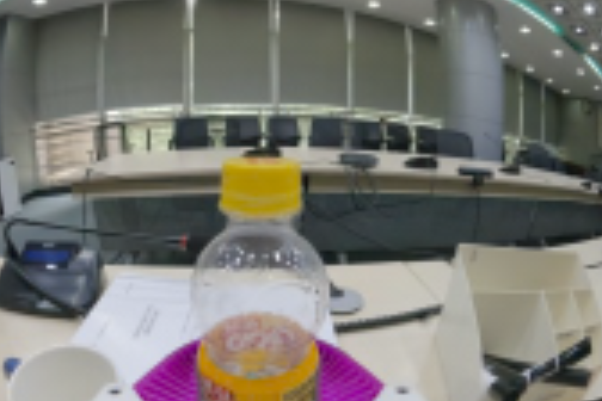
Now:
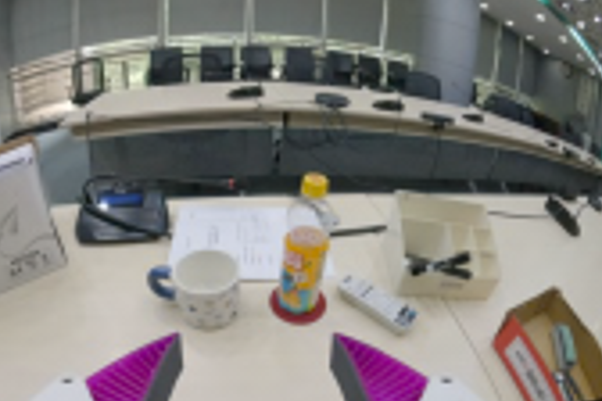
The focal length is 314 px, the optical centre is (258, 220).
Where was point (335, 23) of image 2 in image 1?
[361, 90]
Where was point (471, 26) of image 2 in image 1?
[494, 75]
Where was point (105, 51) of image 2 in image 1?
[130, 117]
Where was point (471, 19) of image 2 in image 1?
[494, 68]
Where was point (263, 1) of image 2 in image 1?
[288, 69]
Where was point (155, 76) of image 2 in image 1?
[179, 145]
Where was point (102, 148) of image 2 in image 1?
[106, 211]
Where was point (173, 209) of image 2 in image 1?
[110, 277]
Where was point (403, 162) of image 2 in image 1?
[440, 229]
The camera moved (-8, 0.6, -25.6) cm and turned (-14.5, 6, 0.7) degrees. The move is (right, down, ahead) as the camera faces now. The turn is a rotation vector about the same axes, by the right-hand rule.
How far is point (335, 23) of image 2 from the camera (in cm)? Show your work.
Same point in image 1: (361, 90)
Lens distortion: too large to triangulate
Estimated depth ≈ 475.3 cm
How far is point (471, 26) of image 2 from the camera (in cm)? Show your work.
Same point in image 1: (494, 75)
Lens distortion: too large to triangulate
Estimated depth ≈ 286.8 cm
